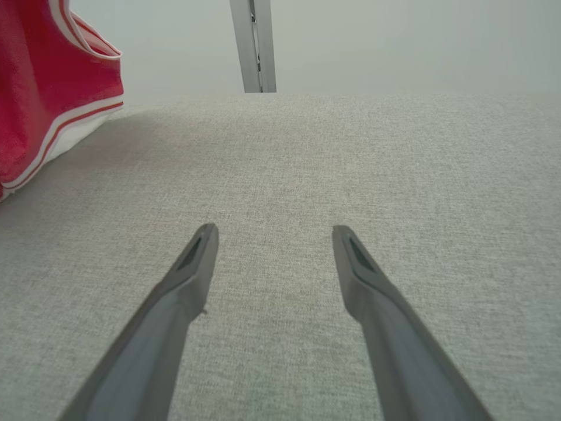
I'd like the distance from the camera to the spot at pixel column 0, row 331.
Looks like 0.146 meters.
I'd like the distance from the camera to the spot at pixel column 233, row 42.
Looks like 0.587 meters.
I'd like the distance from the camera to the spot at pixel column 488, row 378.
Looks like 0.122 meters.
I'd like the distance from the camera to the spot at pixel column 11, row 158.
Looks like 0.185 meters.
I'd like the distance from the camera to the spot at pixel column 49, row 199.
Looks like 0.218 meters.
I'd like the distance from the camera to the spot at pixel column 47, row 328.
Looks like 0.145 meters.
